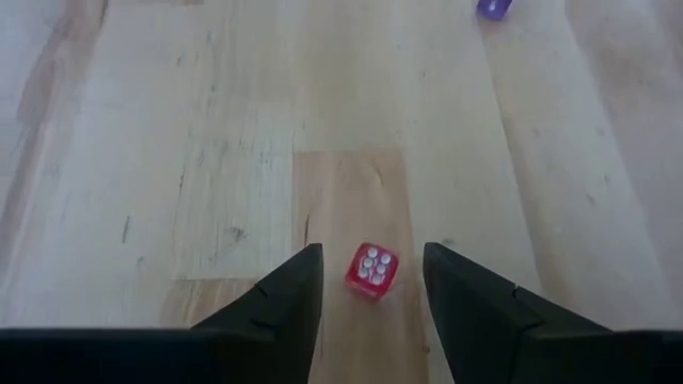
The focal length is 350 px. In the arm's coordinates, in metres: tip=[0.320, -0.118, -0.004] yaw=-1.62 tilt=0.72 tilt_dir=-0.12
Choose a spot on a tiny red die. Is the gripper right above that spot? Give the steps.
Tiny red die: pixel (370, 271)
Spot straight below the gripper: (376, 255)
Offset right in the image ≈ -0.002 m
Offset up in the image ≈ -0.005 m
Image right, in the arm's axes = (cos(yaw), sin(yaw)) = (cos(-1.62), sin(-1.62)) = (-0.049, -0.999)
Image up, in the arm's axes = (-sin(yaw), cos(yaw)) = (0.999, -0.049)
Move = offset right · image right + offset up · image up = -0.002 · (-0.049, -0.999) + (-0.005) · (0.999, -0.049) = (-0.005, 0.002) m
Target = tip + move = (0.320, -0.118) + (-0.005, 0.002) = (0.315, -0.116) m
Distance to move = √((-0.005)² + 0.002²) = 0.005 m
Lined up (within 0.02 m)? 0.005 < 0.02, so yes
